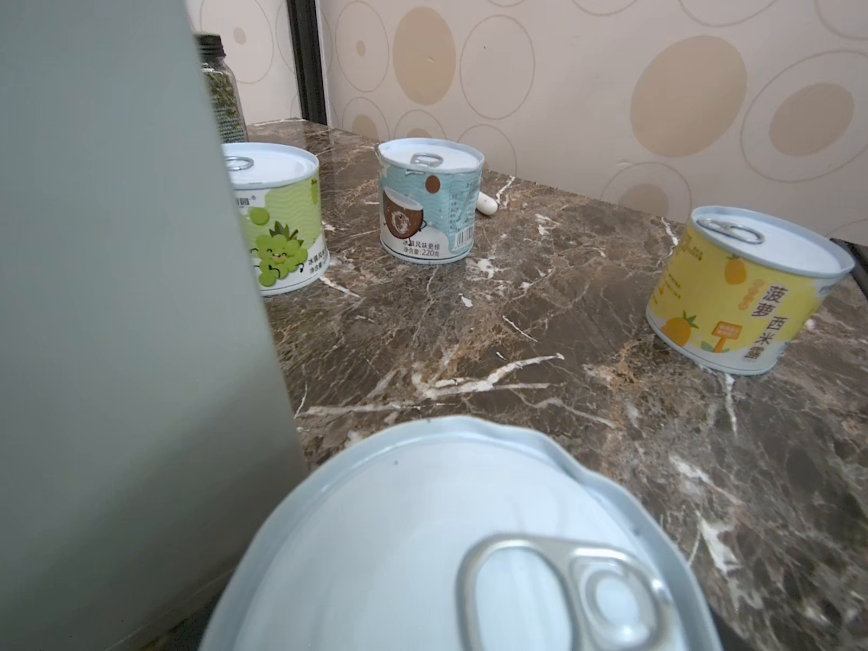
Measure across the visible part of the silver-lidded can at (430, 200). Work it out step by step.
Actual size: about 6.7 cm
Edges: (380, 200), (476, 200)
Apparent size = 476 - 380 = 96 px
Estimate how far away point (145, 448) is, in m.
0.071
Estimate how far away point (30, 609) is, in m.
0.073
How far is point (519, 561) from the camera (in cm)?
6.1
